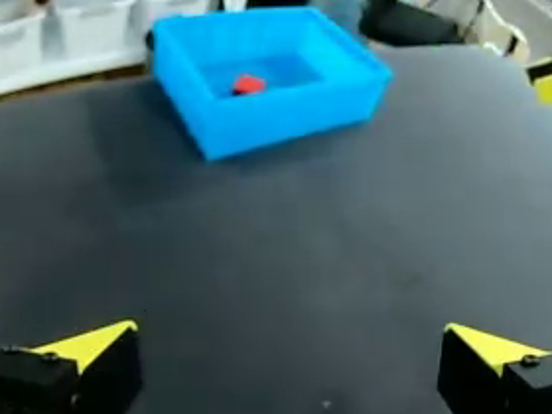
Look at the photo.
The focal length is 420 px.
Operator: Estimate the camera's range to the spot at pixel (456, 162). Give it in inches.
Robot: It's 19.2 inches away.
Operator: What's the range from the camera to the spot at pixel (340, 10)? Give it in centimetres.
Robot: It's about 193.2 centimetres away.
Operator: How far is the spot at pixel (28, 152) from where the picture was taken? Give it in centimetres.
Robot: 34.9 centimetres or so.
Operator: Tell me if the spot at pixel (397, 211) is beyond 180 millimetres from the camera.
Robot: Yes
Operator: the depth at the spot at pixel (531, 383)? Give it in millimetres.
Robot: 65 millimetres from the camera.
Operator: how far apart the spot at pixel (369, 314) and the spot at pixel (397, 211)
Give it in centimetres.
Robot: My estimate is 12.5 centimetres.
